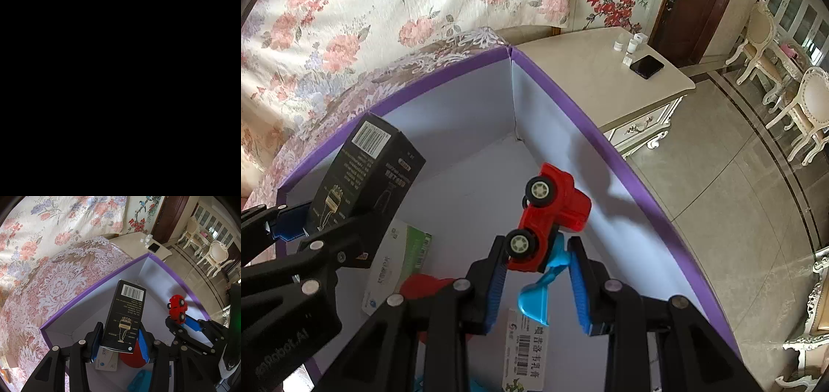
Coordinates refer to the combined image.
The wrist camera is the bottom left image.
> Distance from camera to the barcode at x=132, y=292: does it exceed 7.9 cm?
yes
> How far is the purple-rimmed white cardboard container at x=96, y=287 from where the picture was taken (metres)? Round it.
approximately 0.13 m
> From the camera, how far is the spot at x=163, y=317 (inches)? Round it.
approximately 9 in
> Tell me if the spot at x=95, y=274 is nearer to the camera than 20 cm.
no
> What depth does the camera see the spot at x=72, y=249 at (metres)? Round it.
approximately 0.32 m
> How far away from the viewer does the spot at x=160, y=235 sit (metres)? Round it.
approximately 1.39 m
